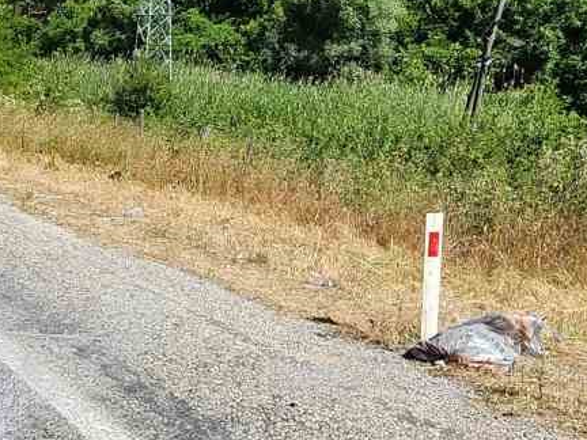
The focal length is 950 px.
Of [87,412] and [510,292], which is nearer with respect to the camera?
[87,412]

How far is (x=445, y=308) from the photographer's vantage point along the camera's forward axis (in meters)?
7.13

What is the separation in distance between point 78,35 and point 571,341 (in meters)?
61.6

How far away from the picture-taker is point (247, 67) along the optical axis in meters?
60.6

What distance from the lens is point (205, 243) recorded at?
8.84m

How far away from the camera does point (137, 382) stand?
447 cm

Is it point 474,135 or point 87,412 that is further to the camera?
point 474,135

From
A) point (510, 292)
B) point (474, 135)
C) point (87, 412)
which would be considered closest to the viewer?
point (87, 412)

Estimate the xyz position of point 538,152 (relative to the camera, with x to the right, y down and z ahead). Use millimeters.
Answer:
(3334, -920, 15995)

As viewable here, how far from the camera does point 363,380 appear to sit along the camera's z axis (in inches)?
197

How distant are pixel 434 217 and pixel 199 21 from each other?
61.0 meters

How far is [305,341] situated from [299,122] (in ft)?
50.8

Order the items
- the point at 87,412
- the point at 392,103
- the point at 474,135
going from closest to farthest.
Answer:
the point at 87,412 < the point at 474,135 < the point at 392,103

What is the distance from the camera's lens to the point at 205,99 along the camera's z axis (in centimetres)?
2332

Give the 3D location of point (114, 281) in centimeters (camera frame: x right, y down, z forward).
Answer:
(-129, 44, 685)

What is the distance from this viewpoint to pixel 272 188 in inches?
491

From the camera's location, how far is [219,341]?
548cm

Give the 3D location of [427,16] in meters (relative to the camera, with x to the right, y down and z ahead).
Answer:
(6.88, -11.70, 62.29)

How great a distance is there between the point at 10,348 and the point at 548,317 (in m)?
3.84

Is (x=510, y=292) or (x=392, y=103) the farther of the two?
(x=392, y=103)

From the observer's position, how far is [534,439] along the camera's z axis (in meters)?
4.40

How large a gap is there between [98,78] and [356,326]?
2210 centimetres

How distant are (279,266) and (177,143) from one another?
8.51m
